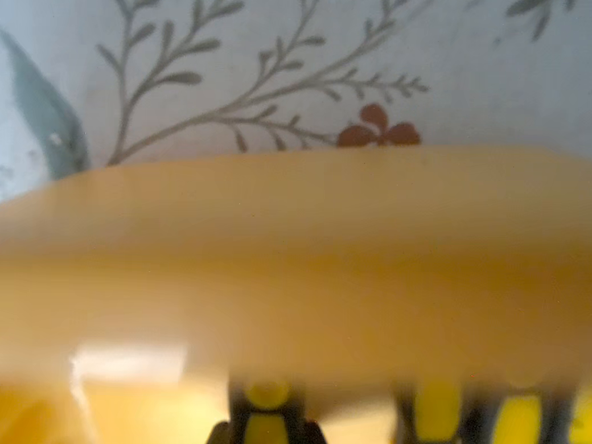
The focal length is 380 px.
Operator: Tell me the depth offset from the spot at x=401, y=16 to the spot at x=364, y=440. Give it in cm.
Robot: ~3.2 cm.
